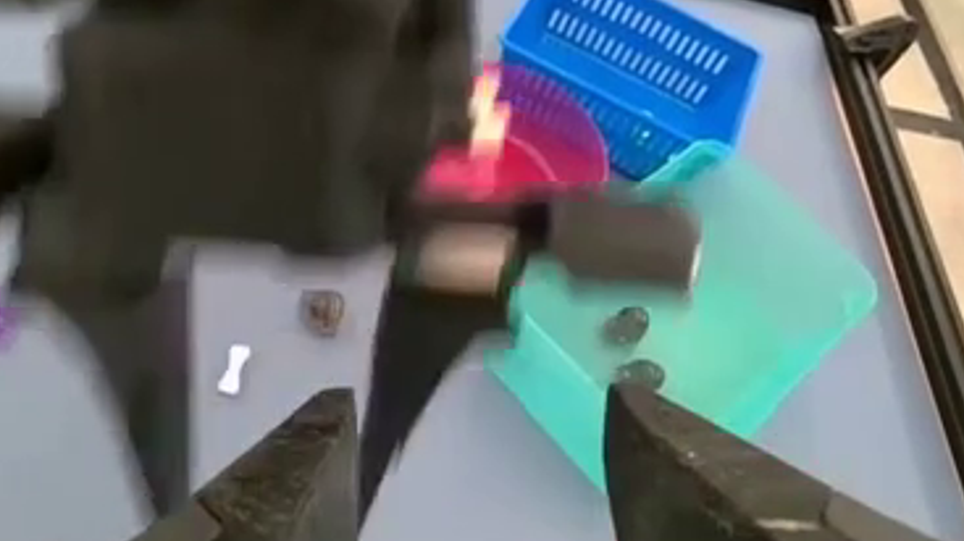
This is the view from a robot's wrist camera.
**Question:** Measured only along the gripper's pointing direction, how far away from the fingertips is the white bone @ (x=237, y=374)? (in inches) Roughly is fine. Say it as you would aloud.
**Answer:** eleven inches

**Question:** Left or right: where is the white bone @ (x=237, y=374) relative to the jaws?
**Answer:** left

